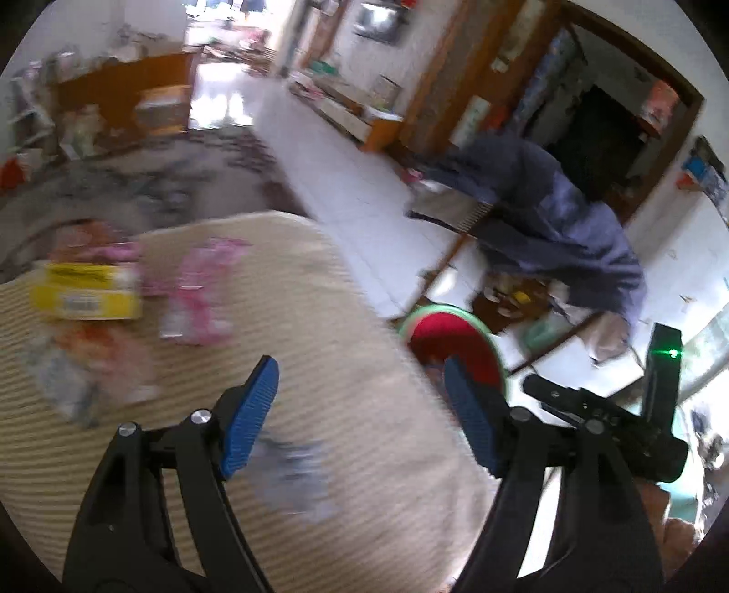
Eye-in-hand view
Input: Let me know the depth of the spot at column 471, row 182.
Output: 551 millimetres
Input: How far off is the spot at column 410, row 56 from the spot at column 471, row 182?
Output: 2471 millimetres
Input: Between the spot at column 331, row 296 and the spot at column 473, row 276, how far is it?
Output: 1653 millimetres
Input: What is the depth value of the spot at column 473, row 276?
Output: 1795 millimetres
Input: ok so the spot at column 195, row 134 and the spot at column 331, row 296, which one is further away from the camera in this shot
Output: the spot at column 195, row 134
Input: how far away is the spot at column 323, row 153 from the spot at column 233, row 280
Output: 2157 millimetres
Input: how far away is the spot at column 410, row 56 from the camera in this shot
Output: 2010 millimetres
